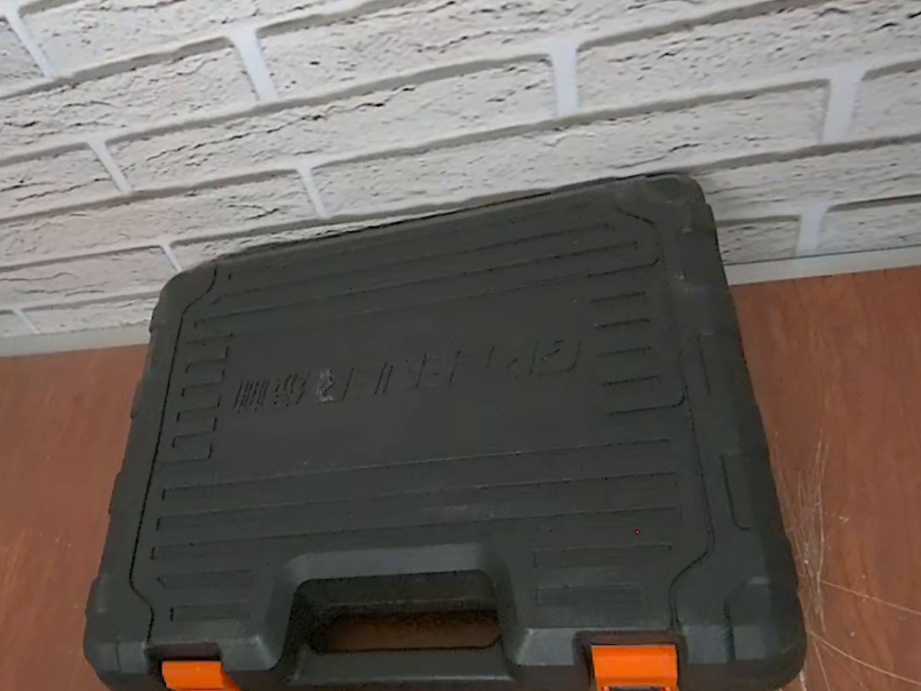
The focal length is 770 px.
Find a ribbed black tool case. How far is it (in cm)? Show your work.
Pixel: (449, 477)
Edges: (129, 439), (761, 434)
Apparent span = √((761 − 129)² + (439 − 434)²) = 632 px
Actual span ≈ 35.2 cm
Distance from the camera = focal length × actual span ÷ apparent span = 770 × 35.2 ÷ 632 = 42.9 cm
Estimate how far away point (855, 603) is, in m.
0.381
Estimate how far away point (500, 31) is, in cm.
38.2
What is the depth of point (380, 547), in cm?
39.3
